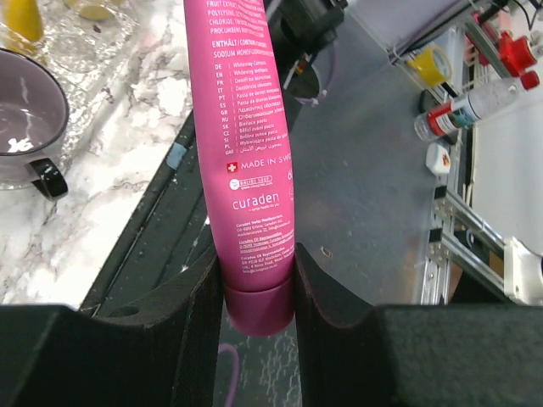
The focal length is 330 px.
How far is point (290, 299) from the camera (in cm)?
13.0
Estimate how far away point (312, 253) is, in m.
0.505
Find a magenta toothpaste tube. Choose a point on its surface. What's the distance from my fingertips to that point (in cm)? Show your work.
Where the fingertips would meet: pixel (259, 249), depth ≈ 14.9 cm
Magenta toothpaste tube: pixel (242, 133), depth ≈ 10.3 cm
Forward = object depth − fingertip depth = 10.3 − 14.9 = -4.6 cm
Right of the fingertips ≈ -0.3 cm
Down from the fingertips ≈ -4.2 cm
Distance = √(forward² + right² + down²) = √((-4.6)² + (-0.3)² + (-4.2)²) = 6.2 cm
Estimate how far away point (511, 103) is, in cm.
62.5
